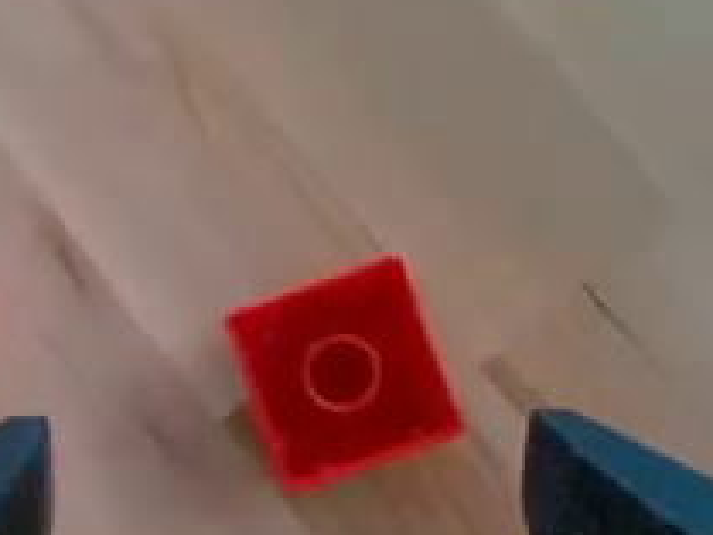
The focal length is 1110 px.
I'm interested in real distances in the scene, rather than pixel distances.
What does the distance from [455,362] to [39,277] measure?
81 mm

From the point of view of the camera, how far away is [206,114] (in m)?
0.21

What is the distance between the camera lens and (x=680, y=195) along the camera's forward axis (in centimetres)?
21.3

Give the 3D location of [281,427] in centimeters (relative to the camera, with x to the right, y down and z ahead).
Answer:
(-1.3, 2.8, 19.0)

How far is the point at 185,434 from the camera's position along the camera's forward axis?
0.685ft

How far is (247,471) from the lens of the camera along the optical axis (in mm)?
209

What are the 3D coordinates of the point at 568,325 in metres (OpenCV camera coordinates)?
(0.038, 0.011, 0.211)

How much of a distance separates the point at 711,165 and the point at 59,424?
131 millimetres

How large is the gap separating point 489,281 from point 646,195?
0.03 m

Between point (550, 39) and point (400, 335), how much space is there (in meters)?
0.07

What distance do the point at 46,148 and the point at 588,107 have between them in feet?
0.34

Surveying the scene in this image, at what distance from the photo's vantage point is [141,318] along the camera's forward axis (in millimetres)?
210

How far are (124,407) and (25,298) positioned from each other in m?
0.03

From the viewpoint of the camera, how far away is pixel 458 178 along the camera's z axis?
8.37 inches

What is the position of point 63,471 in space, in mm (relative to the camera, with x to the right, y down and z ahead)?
(-57, 40, 208)

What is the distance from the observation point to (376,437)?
0.622ft

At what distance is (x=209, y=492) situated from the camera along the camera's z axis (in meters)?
0.21

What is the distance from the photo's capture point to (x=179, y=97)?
0.699ft
